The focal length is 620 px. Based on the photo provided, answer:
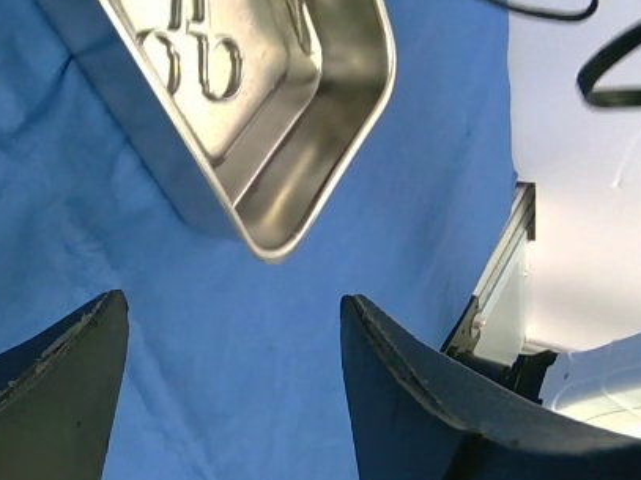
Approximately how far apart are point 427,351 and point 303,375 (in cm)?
31.9

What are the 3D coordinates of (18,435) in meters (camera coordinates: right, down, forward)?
(-0.040, 0.026, 0.079)

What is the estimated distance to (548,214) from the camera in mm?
847

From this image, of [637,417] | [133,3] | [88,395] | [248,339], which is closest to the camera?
[88,395]

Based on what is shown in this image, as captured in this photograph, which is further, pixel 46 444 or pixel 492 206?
pixel 492 206

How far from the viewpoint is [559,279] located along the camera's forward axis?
908mm

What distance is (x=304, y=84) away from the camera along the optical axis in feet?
1.176

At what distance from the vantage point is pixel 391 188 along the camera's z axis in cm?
47.9

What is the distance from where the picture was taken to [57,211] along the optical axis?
23.1cm

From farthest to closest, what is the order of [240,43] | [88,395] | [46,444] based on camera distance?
[240,43] > [88,395] > [46,444]

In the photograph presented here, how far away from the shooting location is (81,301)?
0.249m

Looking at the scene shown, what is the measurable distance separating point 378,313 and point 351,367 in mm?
14

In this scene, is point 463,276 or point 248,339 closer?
point 248,339

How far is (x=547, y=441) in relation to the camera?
66 millimetres

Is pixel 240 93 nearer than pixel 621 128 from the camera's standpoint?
Yes

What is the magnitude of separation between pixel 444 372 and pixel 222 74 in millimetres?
236

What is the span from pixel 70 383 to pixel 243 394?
0.880 ft

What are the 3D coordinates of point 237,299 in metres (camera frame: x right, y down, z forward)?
(-0.046, 0.033, 0.340)

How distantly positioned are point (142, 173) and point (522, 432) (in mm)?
223

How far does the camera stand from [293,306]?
39.1 cm

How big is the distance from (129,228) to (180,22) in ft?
0.310

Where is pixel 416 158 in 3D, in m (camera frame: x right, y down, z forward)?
(0.076, -0.066, 0.510)

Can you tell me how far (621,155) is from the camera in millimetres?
751
